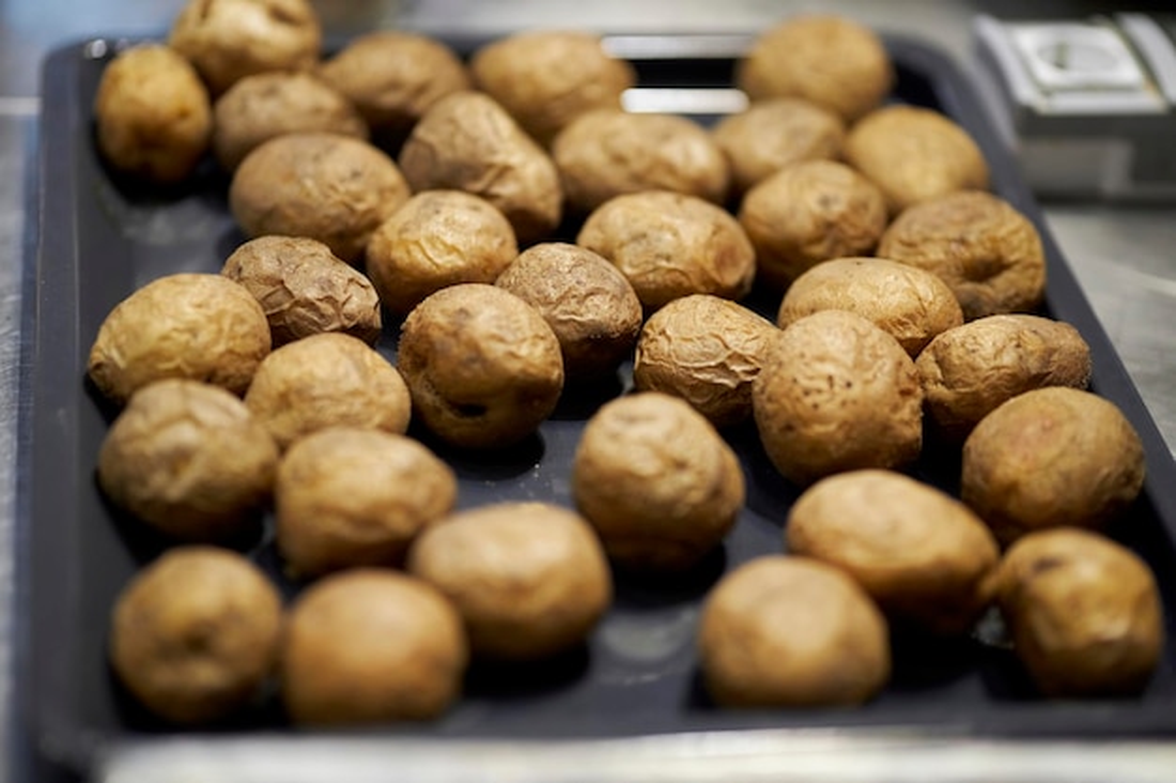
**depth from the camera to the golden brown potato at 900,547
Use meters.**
0.759 meters

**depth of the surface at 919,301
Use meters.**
0.893 meters

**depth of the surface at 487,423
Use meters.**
0.850 meters

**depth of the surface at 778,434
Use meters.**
0.830 meters

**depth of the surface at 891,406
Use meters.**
0.829 meters

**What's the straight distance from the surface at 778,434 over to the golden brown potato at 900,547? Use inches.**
3.4 inches

